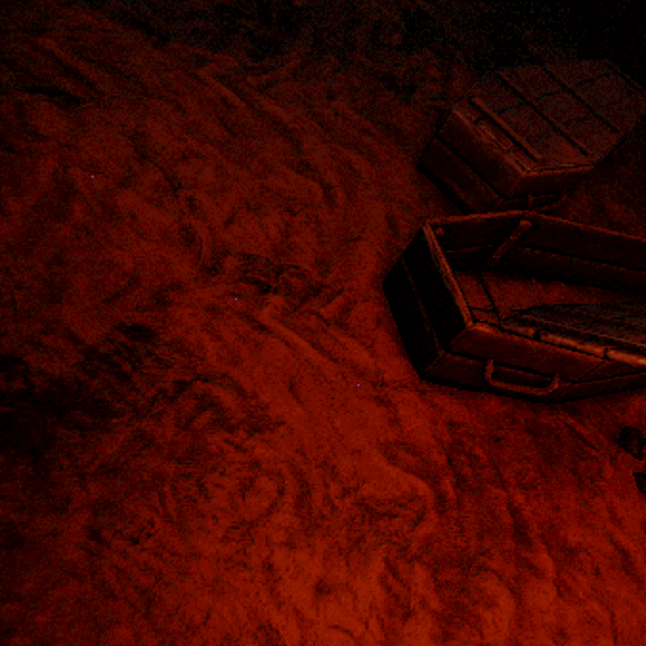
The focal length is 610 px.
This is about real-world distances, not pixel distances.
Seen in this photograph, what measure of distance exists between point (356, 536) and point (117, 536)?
687 mm

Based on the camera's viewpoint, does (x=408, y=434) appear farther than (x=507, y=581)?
Yes

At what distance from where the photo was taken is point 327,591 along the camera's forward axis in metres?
1.66

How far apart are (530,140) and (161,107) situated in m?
1.71

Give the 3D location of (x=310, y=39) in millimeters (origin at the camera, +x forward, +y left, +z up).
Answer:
(3523, 72, 1581)

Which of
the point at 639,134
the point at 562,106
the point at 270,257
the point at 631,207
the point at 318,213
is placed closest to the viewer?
the point at 270,257

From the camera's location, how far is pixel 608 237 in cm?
284

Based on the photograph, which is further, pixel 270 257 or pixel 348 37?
pixel 348 37

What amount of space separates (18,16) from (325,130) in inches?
55.8

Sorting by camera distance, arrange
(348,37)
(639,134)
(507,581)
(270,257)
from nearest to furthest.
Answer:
(507,581)
(270,257)
(348,37)
(639,134)

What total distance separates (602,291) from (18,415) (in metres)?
2.78

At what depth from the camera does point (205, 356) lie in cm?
198

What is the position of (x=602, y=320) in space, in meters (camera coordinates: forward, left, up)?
(2.27, -1.03, 0.01)

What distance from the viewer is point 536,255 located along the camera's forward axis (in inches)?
112

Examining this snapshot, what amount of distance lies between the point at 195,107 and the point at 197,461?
1.67m

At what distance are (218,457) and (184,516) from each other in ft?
0.66

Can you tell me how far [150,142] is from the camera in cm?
250

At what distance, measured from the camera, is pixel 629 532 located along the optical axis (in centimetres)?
224

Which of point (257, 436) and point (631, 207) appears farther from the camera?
point (631, 207)

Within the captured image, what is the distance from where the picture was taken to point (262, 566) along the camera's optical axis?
5.34 ft

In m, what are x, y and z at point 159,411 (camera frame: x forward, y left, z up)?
(1.78, 0.48, -0.26)

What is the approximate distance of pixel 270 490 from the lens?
1772 mm

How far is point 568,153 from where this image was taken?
3.07 metres
